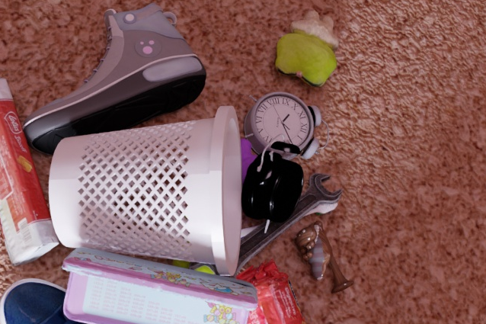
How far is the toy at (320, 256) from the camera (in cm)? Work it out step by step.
Opposite edges: (304, 227), (339, 292)
Real size across the line of sight ≈ 9.9 cm
Apparent size = √((339 - 304)² + (292 - 227)²) = 74 px
Focal length ≈ 700 px
Depth = focal length · real size / apparent size = 700 · 9.9 / 74 = 93.6 cm
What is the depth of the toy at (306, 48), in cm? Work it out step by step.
Opposite edges: (312, 10), (312, 85)
Real size across the line of sight ≈ 10.9 cm
Apparent size = 85 - 10 = 75 px
Depth = focal length · real size / apparent size = 700 · 10.9 / 75 = 101.7 cm
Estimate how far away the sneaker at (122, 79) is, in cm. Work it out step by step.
Opposite edges: (24, 130), (201, 62)
Real size across the line of sight ≈ 24.9 cm
Apparent size = √((201 - 24)² + (130 - 62)²) = 190 px
Depth = focal length · real size / apparent size = 700 · 24.9 / 190 = 91.7 cm
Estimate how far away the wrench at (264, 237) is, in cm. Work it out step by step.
Opposite edges: (238, 260), (341, 192)
Real size across the line of sight ≈ 16.3 cm
Apparent size = √((341 - 238)² + (260 - 192)²) = 123 px
Depth = focal length · real size / apparent size = 700 · 16.3 / 123 = 92.8 cm
